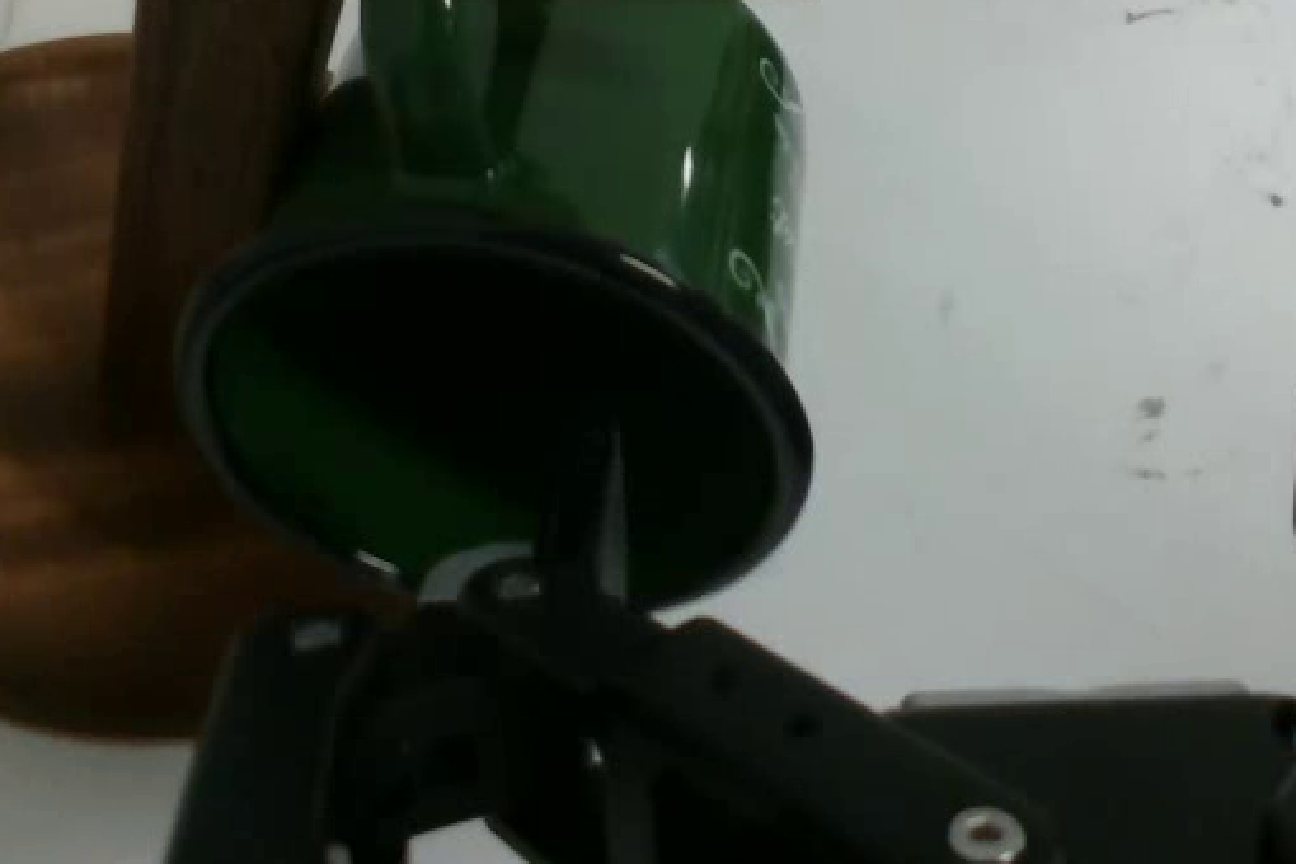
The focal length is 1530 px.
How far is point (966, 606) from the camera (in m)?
0.351
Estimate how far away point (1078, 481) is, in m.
0.382
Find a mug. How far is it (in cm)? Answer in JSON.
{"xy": [529, 237], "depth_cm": 19.0}
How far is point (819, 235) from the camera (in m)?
0.388
